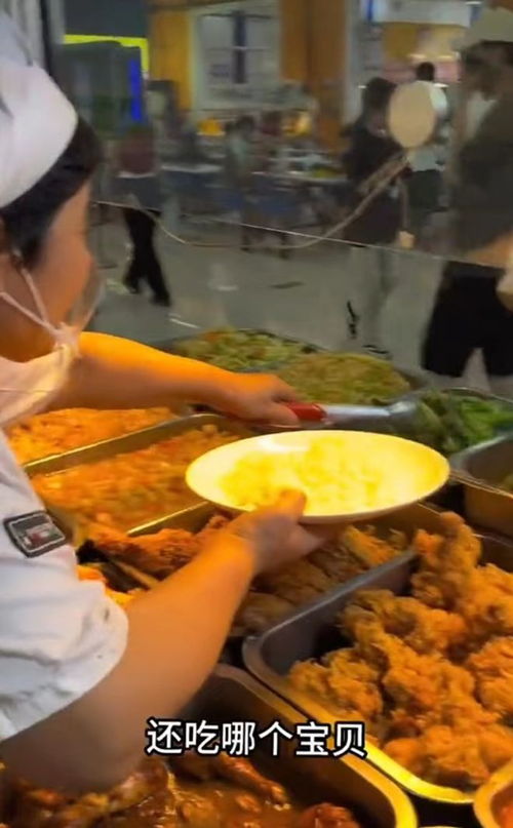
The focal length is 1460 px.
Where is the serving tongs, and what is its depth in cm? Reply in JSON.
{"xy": [354, 412], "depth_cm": 160.3}
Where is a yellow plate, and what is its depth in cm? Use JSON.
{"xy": [337, 476], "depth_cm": 139.3}
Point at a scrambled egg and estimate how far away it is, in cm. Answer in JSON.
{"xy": [316, 479], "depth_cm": 139.4}
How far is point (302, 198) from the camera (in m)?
1.629
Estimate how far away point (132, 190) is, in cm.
191.4
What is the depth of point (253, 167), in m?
1.711
